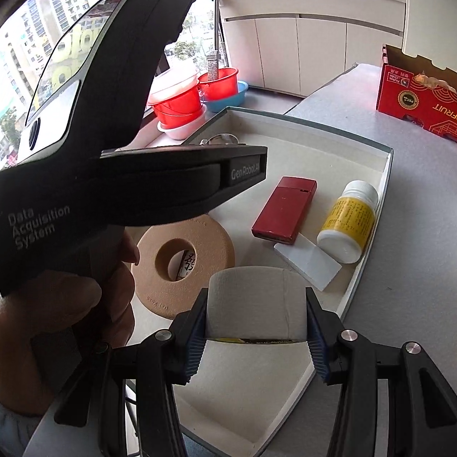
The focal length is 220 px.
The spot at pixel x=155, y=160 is 135 mm above the table.
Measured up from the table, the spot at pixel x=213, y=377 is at 0 mm.
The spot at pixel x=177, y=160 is 132 mm above the table.
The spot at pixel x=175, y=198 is 125 mm above the table.
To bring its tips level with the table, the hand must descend 34 mm.
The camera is 164 mm above the table.
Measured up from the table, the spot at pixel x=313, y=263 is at 16 mm.
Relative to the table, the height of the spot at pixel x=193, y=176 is 126 mm.
